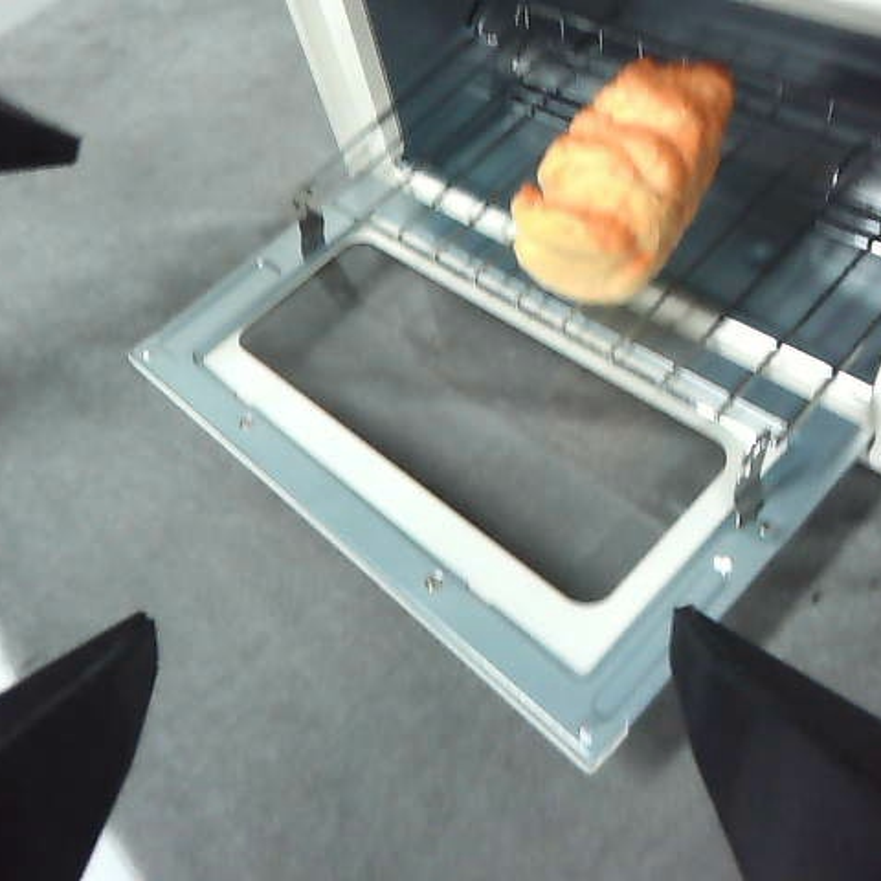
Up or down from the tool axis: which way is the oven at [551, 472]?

down

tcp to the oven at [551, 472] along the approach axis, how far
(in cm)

23.9 cm

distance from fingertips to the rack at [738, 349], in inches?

10.0 in

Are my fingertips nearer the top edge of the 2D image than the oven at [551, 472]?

no

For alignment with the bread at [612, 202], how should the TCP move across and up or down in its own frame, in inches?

right by 2.7 in; up by 1.7 in

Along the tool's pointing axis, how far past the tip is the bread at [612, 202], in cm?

19.7 cm

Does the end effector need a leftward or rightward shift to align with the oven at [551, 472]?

right

